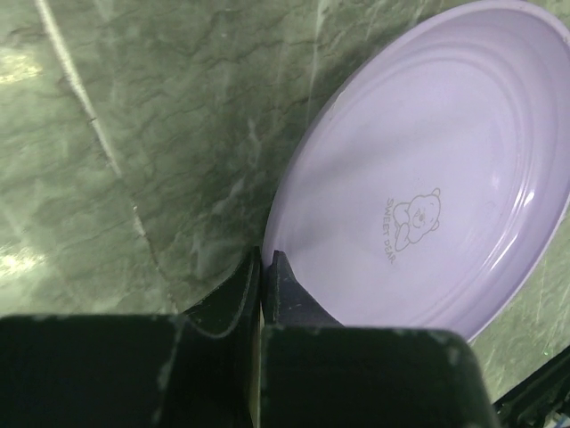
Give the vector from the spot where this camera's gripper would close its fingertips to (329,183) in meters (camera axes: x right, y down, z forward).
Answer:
(0.025, -0.032, 0.002)

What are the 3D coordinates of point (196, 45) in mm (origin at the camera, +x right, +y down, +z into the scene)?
(-31, -60, 121)

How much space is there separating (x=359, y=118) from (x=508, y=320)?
0.263 metres

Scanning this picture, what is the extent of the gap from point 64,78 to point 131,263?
69 mm

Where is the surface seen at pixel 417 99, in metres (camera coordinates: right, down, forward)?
(0.059, -0.051, 0.153)

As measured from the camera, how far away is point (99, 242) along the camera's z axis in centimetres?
13.0

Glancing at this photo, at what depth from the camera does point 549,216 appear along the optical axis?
211 millimetres

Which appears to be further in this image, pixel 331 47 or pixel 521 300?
pixel 521 300

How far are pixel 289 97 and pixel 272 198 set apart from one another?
1.70 inches

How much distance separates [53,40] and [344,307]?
166mm

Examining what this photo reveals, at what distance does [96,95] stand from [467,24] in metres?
0.138

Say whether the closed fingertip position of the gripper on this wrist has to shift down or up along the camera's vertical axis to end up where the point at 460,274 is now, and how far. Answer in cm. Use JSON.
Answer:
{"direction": "down", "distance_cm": 2.0}

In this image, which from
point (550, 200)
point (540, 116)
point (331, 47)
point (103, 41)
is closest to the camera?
point (103, 41)

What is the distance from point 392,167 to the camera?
6.53 inches

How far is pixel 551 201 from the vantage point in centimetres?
20.7

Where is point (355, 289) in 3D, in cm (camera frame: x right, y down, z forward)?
(3.9, 3.9, 18.7)

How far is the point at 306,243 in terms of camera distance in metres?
0.159

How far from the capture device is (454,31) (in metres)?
0.135

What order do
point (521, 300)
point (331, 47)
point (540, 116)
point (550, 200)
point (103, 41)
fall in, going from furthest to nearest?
point (521, 300), point (550, 200), point (540, 116), point (331, 47), point (103, 41)

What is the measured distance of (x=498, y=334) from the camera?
302 millimetres

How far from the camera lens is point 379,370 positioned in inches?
1.21

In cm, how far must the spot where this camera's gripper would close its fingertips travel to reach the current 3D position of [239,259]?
1.8

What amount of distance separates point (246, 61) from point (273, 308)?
9.3 centimetres

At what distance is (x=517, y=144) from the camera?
192 mm

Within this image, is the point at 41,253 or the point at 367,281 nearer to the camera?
the point at 41,253

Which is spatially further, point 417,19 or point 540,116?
point 540,116

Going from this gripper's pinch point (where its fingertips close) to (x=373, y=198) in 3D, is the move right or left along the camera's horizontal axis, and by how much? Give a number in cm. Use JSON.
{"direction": "right", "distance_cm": 4.9}
